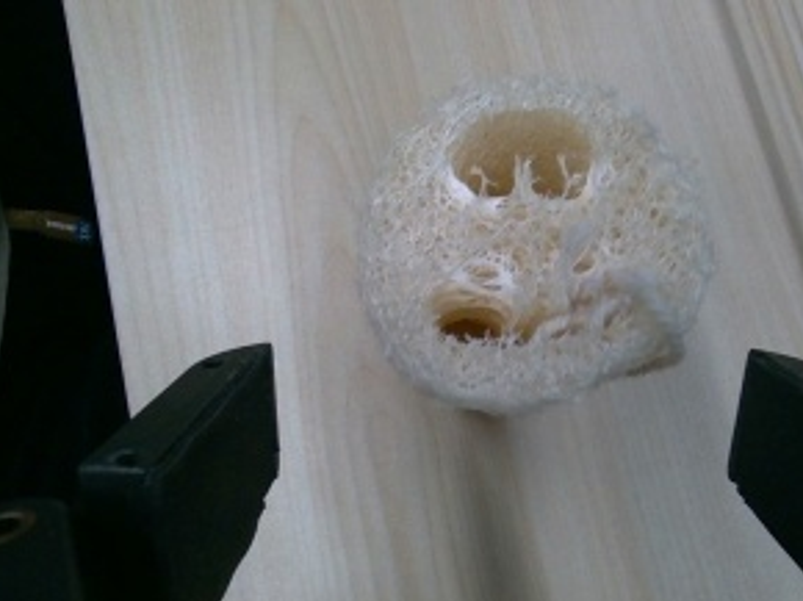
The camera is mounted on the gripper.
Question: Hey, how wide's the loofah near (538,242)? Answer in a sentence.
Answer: To fit around the loofah near (538,242), the fingers should spread 0.059 m.

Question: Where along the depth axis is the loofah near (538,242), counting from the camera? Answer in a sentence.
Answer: The loofah near (538,242) has a depth from the camera of 0.102 m.

